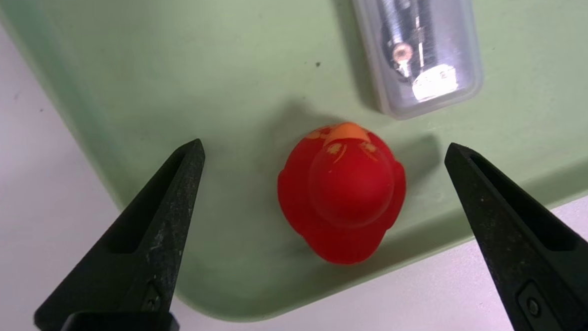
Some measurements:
1. What is the depth separation between the red rubber duck near (342, 195) and the green tray near (204, 59), the farther of the two? Answer in a sentence.
It's 2.7 cm farther away.
2. Between the green tray near (204, 59) and the spot at (575, 109), how far is it? Tell me briefly.
Just about 14.6 cm.
3. In this picture, how far from the camera is the spot at (445, 172)? Tell me briefly.
Somewhere near 13.2 cm.
4. What's the length of the vector from the red rubber duck near (342, 195) to the spot at (445, 172)? Answer in a sentence.
They're about 6.6 cm apart.
5. I need the actual distance from the spot at (536, 234) to the spot at (129, 277), not the on-screen one. Tell me briefly.
Best guess: 9.6 cm.
6. Tell me how far into the scene the spot at (67, 114) sits, measured from the camera. Tell me briefly.
11.8 cm.
7. Which is farther from the spot the photo was taken from, the spot at (536, 234) or the spot at (575, 109)? Answer in a sentence.
It would be the spot at (575, 109).
